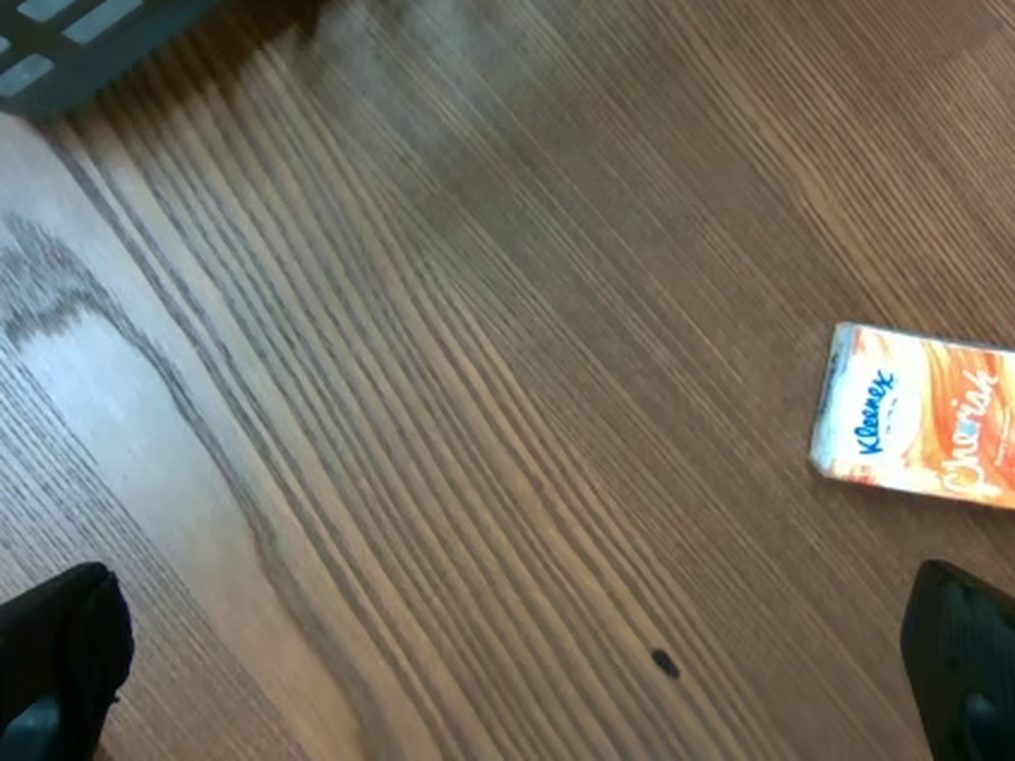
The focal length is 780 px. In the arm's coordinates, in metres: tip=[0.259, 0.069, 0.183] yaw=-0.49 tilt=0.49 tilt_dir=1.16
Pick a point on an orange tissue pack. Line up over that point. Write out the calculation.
Orange tissue pack: pixel (939, 423)
Going straight down, the gripper lands at: (534, 441)
Error right in the image: about 0.132 m
Error up in the image: about 0.012 m
Image right, in the arm's axes = (cos(yaw), sin(yaw)) = (cos(-0.49), sin(-0.49)) = (0.882, -0.471)
Image up, in the arm's axes = (-sin(yaw), cos(yaw)) = (0.471, 0.882)
Move = error right * image right + error up * image up = 0.132 * (0.882, -0.471) + 0.012 * (0.471, 0.882) = (0.122, -0.052) m
New position = tip + move = (0.259, 0.069) + (0.122, -0.052) = (0.381, 0.017) m
Distance to move = sqrt(0.122^2 + (-0.052)^2) = 0.133 m
Lined up to begin with (within 0.02 m)? 0.133 >= 0.02, so no
